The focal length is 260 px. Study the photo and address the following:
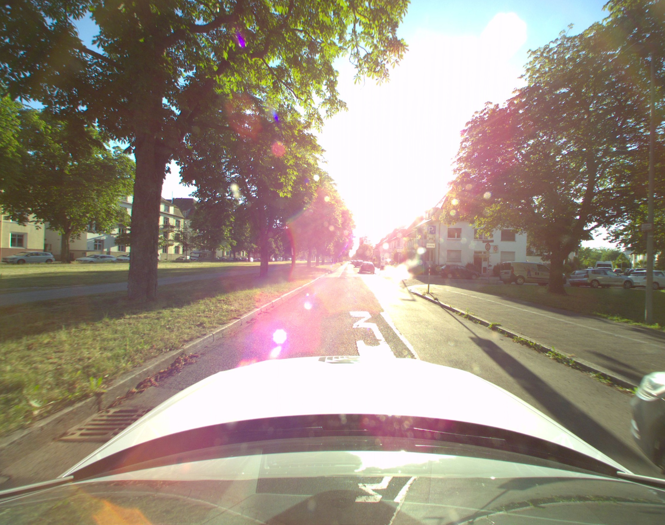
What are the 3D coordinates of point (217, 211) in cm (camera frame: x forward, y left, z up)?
(1435, 643, 280)

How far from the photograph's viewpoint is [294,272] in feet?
84.2

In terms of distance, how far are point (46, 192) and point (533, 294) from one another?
41085 millimetres

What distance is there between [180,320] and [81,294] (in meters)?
5.41

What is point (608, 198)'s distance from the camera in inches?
312

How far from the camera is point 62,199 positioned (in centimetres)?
2311

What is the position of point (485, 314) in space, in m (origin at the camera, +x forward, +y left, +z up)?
(7.58, -4.59, -1.54)

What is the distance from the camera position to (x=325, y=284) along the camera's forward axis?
16931 mm

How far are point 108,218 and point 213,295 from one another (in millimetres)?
28854

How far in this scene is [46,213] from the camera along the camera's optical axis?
967 inches

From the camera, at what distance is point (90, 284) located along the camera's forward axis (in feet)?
38.7

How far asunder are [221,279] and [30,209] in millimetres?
22889

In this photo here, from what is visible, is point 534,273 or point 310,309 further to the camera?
point 534,273

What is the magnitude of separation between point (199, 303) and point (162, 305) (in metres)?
0.99

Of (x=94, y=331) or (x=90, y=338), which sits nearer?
(x=90, y=338)

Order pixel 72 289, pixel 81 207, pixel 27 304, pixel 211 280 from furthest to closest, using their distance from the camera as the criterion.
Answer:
1. pixel 81 207
2. pixel 211 280
3. pixel 72 289
4. pixel 27 304

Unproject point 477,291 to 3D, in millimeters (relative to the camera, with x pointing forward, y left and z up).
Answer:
(13236, -7596, -1518)

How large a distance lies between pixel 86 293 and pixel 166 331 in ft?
21.1

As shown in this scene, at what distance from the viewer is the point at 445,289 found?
1512 centimetres

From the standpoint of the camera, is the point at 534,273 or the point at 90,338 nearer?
the point at 90,338

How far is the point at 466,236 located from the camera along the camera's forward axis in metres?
31.7

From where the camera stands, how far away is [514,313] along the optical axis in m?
7.79

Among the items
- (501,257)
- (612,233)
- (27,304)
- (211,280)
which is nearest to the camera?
(27,304)
